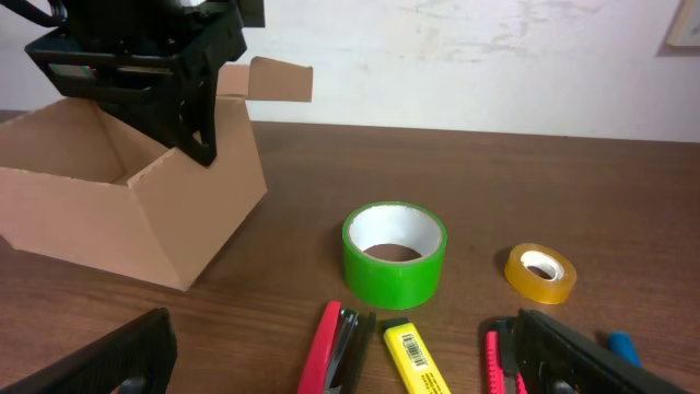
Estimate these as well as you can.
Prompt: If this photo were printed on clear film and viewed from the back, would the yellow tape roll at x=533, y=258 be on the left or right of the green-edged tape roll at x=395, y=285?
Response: left

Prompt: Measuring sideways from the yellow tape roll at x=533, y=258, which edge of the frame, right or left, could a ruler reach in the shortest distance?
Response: right

